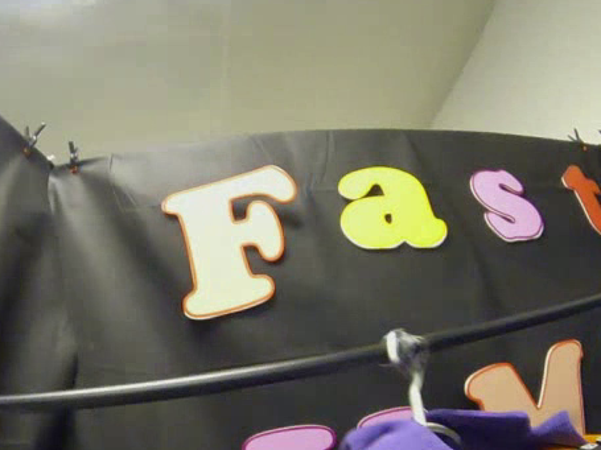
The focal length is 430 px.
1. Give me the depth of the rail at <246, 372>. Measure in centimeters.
28.4 centimeters
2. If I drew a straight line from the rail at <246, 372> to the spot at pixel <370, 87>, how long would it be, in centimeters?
224.3 centimeters
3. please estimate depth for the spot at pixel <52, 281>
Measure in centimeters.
64.7 centimeters
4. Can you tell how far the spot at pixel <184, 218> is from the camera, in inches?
32.2 inches
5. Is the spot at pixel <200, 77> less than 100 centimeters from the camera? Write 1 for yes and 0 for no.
0
